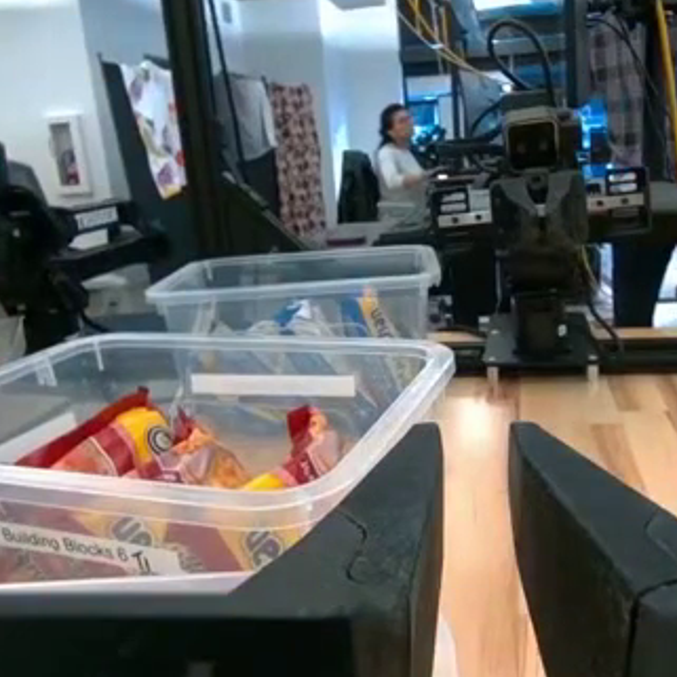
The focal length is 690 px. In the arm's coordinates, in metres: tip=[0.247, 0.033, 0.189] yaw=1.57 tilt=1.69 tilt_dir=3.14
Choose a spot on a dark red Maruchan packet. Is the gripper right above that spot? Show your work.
Dark red Maruchan packet: at (49, 450)
Spot straight below the gripper: below the image
Offset right in the image ≈ -0.203 m
Offset up in the image ≈ 0.224 m
Image right, in the arm's axes = (cos(yaw), sin(yaw)) = (cos(1.57), sin(1.57)) = (0.001, 1.000)
Image up, in the arm's axes = (-sin(yaw), cos(yaw)) = (-1.000, 0.001)
Move = offset right · image right + offset up · image up = -0.203 · (0.001, 1.000) + 0.224 · (-1.000, 0.001) = (-0.224, -0.203) m
Target = tip + move = (0.247, 0.033) + (-0.224, -0.203) = (0.023, -0.170) m
Length of the move = √((-0.224)² + (-0.203)²) = 0.302 m
Lined up (within 0.02 m)? 0.302 ≥ 0.02, so no
